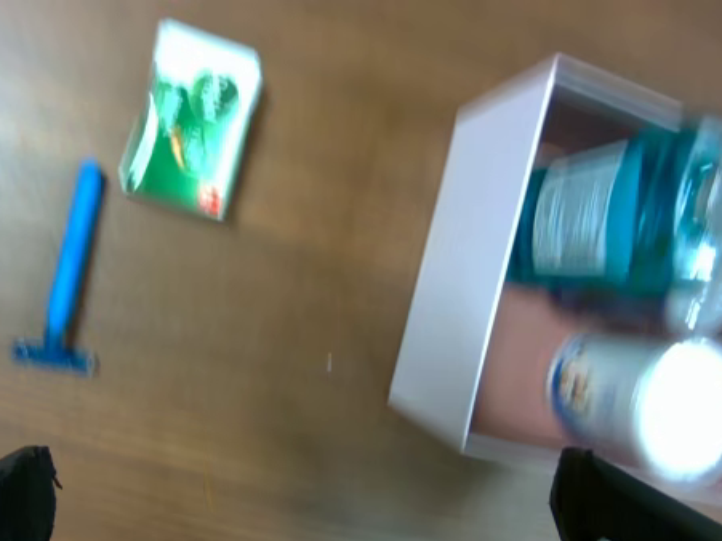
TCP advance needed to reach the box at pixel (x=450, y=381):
15 cm
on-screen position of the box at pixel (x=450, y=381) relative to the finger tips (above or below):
above
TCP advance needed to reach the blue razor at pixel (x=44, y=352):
17 cm
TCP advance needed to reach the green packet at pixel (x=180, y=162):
21 cm
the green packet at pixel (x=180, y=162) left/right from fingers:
left 7 cm
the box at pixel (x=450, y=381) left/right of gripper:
right
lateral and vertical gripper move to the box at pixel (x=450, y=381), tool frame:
right 7 cm, then down 9 cm
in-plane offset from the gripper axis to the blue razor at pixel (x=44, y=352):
left 14 cm, then down 8 cm
